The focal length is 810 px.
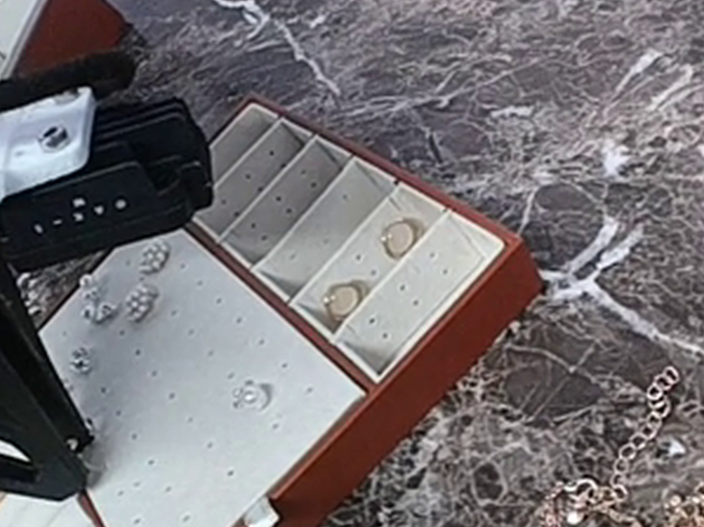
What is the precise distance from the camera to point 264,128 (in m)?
0.328

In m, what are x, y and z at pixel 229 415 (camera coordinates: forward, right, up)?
(0.237, -0.037, -0.046)

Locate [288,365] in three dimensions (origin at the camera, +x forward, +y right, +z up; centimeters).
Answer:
(23.8, -1.9, -3.0)

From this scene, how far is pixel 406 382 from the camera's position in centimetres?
22.2

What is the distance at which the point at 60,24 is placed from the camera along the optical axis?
1.473ft

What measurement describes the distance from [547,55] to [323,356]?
148mm

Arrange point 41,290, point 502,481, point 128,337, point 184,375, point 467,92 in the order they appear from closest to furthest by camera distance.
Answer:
1. point 502,481
2. point 184,375
3. point 128,337
4. point 467,92
5. point 41,290

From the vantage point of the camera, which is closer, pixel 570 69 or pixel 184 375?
pixel 184 375

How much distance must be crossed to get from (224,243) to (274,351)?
59 millimetres

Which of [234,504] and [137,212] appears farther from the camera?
[234,504]

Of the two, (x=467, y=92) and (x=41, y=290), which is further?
(x=41, y=290)

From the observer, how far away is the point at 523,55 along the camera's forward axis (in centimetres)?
30.1

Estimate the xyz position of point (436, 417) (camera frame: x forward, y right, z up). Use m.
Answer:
(0.232, 0.025, -0.044)

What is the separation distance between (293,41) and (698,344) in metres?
0.251

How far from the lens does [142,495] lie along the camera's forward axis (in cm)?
23.5

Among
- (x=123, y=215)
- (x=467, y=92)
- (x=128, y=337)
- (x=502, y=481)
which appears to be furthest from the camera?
(x=467, y=92)

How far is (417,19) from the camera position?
0.346m

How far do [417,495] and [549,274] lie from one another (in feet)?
0.253

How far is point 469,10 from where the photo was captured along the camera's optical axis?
0.333 m

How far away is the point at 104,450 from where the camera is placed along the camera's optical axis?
25.5 centimetres

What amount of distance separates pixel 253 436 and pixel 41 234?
88 millimetres

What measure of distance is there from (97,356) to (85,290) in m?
0.033

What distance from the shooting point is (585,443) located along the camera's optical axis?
8.10 inches
